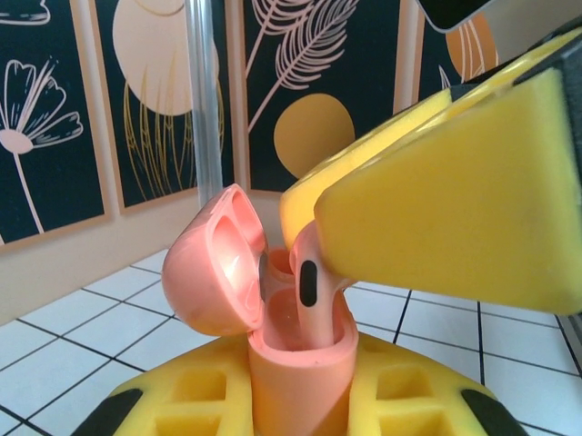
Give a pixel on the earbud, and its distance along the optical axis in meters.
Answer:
(314, 290), 0.066 meters

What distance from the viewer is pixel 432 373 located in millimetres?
66

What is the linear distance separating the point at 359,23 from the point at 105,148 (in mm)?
499

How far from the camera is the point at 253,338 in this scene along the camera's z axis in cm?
6.5

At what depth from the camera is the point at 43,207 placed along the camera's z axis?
1.738 feet

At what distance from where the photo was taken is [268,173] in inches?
31.50

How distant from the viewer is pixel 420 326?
49.0cm

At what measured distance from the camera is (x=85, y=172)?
58.3 centimetres

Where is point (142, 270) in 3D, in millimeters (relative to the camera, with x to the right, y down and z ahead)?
(-273, 93, 666)

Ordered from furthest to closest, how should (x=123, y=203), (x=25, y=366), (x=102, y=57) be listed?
1. (x=123, y=203)
2. (x=102, y=57)
3. (x=25, y=366)

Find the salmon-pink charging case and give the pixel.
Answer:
(301, 368)

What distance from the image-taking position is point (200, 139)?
0.82 m

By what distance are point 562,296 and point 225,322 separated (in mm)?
50

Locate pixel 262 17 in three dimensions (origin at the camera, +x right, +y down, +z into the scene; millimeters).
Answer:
(-54, -403, 712)

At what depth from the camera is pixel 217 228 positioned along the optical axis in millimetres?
74

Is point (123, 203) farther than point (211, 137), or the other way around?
point (211, 137)

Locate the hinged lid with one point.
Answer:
(214, 264)

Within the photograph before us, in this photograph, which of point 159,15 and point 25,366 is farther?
point 159,15

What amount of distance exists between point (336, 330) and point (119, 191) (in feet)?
2.18

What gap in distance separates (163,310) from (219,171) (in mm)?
398
